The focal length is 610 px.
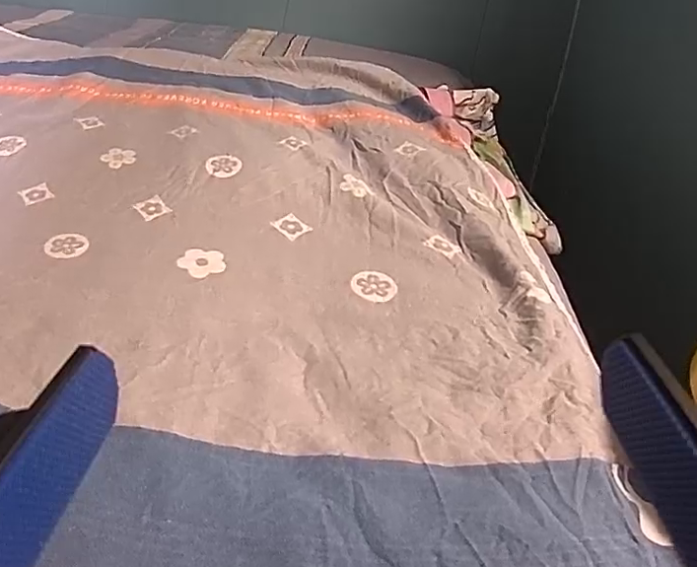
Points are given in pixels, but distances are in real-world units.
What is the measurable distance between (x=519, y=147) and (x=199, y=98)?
1268mm

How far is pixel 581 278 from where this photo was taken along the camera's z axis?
142.4 cm

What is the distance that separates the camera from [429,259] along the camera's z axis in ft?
2.020

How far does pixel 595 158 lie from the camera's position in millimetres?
1428

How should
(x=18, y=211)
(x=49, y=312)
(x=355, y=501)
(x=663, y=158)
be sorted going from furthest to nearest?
1. (x=663, y=158)
2. (x=18, y=211)
3. (x=49, y=312)
4. (x=355, y=501)

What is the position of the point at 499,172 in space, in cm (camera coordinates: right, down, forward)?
(21.7, -15.6, 84.2)

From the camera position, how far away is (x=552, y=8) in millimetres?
1640

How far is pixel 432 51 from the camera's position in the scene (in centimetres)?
174.1

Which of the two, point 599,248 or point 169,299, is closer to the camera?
point 169,299

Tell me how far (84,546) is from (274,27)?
173.1 cm

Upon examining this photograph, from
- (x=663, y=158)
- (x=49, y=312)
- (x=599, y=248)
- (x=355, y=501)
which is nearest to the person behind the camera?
(x=355, y=501)

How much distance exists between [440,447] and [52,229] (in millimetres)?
414

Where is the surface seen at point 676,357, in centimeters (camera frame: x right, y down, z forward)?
(56.6, 14.9, 94.6)

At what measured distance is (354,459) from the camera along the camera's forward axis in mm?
375

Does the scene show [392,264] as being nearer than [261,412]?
No

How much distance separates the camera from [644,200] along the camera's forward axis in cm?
115.0

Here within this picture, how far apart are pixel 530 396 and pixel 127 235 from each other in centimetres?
39.8

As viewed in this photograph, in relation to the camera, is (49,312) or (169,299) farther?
(169,299)

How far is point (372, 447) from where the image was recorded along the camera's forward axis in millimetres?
385

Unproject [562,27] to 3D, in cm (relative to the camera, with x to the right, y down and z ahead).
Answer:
(66.7, -77.2, 166.7)

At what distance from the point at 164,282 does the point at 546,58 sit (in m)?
1.592

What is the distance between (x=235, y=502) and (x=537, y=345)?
0.288m

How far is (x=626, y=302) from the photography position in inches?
46.35
